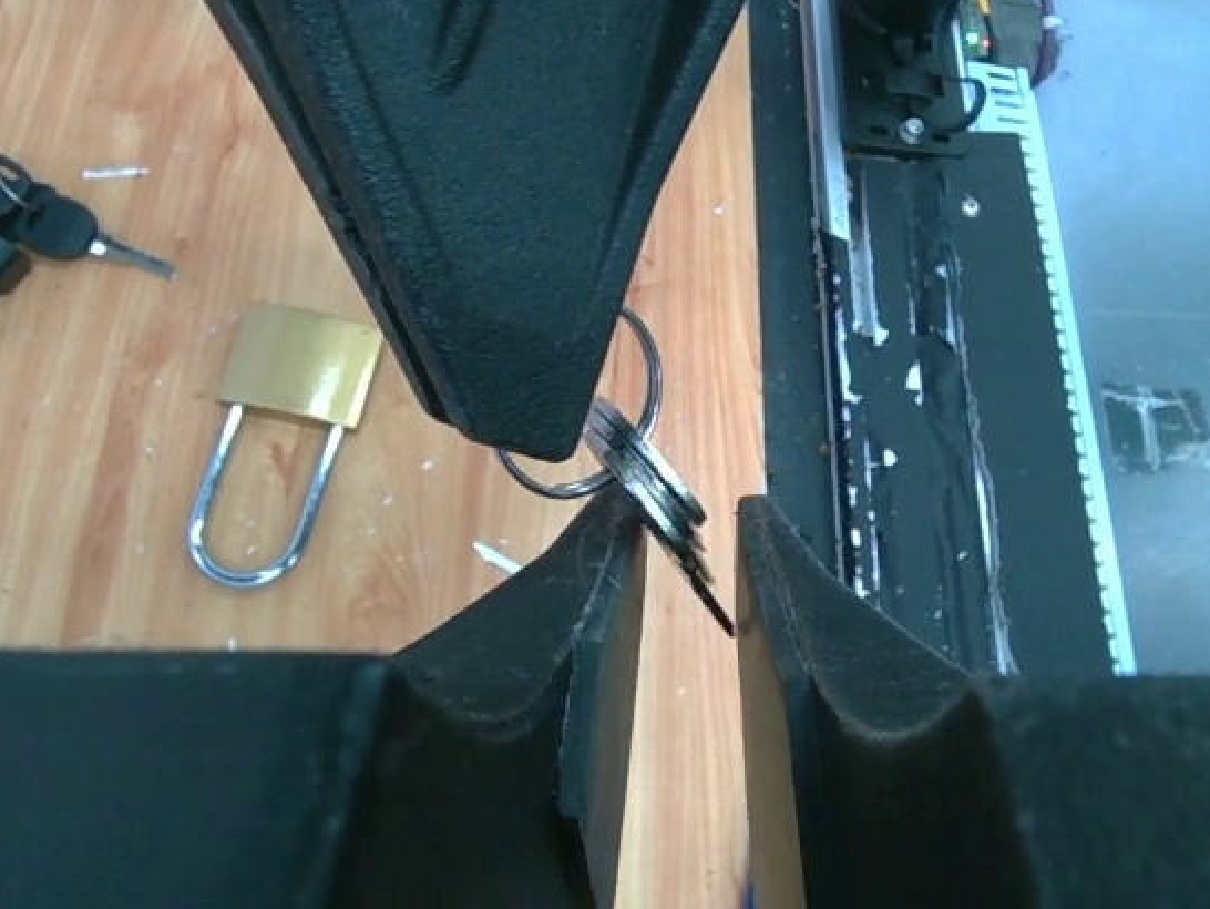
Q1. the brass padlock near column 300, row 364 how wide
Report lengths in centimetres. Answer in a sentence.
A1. The true width of the brass padlock near column 300, row 364 is 4.7 centimetres.

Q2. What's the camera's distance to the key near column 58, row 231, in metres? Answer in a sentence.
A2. The distance between the lens and the key near column 58, row 231 is 0.396 metres.

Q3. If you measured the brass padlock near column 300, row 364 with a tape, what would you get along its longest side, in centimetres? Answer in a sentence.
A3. The longest measurement of the brass padlock near column 300, row 364 is around 11.4 centimetres.

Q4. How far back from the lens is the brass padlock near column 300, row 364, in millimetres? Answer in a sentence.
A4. The distance between the lens and the brass padlock near column 300, row 364 is 390 millimetres.

